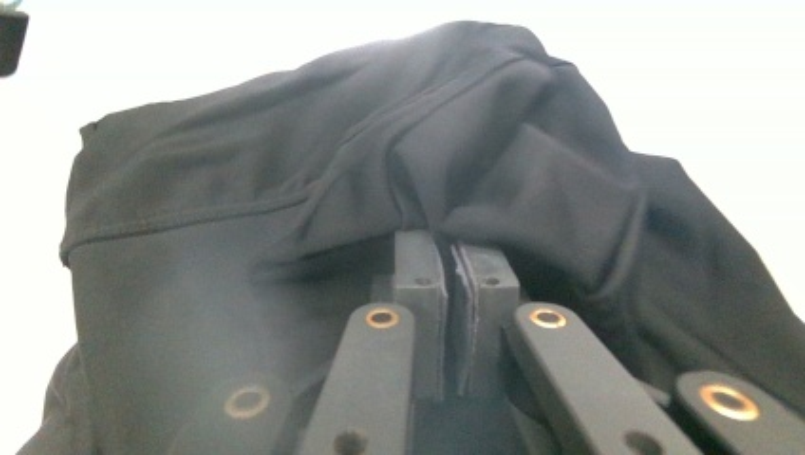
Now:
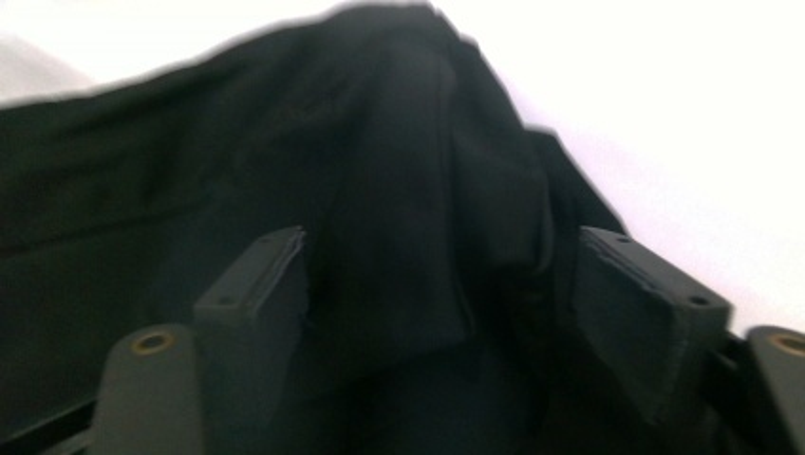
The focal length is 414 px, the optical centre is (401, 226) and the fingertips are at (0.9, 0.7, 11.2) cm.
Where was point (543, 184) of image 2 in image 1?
[640, 196]
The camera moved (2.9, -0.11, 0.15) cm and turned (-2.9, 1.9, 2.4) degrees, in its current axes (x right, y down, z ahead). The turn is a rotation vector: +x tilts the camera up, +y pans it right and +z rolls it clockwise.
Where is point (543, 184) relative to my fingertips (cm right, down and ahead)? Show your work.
In image 1: (640, 196)
Lens distortion: small
With the camera's turn undone = (640, 196) rotated by (2.9, -1.9, -2.4) degrees = (621, 166)
Shift in x = 621 - 543 = 78 px
Pixels from centre = 621 - 401 = 220 px
Depth = (focal length * move right - pixels from centre * move ahead) / shift = (414 * 2.9 - 220 * 0.15) / 78 = (1200.6 - 33) / 78 = 1167.6 / 78 = 15.0 cm
Right of the camera = (x - centre x) * depth / focal length = (543 - 401) * 15.0 / 414 = 5.1 cm
Down from the camera = (y - centre y) * depth / focal length = (184 - 226) * 15.0 / 414 = -1.5 cm
Offset = (right, down, depth) - fingertips = (5.1, -1.5, 15.0) - (0.9, 0.7, 11.2) = (4.2, -2.2, 3.8) cm
Is that point where the fingertips would close? no
